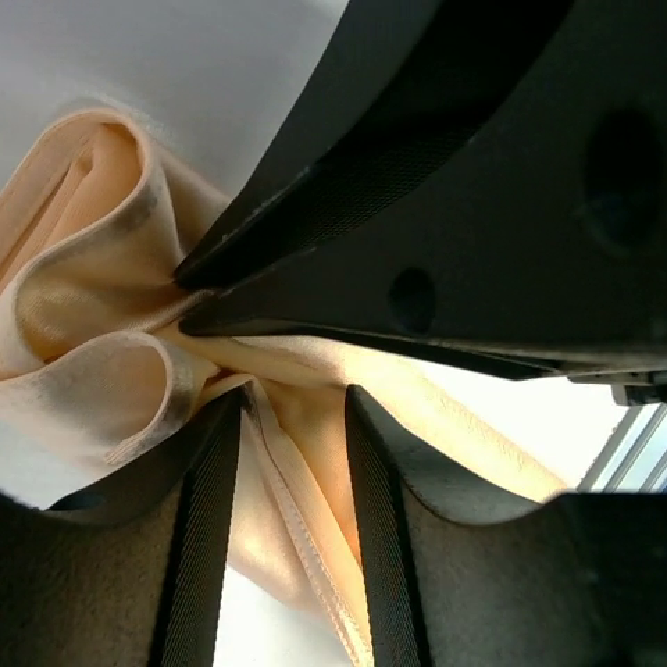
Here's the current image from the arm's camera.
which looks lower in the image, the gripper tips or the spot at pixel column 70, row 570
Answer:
the spot at pixel column 70, row 570
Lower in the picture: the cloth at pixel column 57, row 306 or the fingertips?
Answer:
the fingertips
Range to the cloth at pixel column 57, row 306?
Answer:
11 cm
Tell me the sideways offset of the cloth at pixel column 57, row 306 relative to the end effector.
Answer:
left: 5 cm
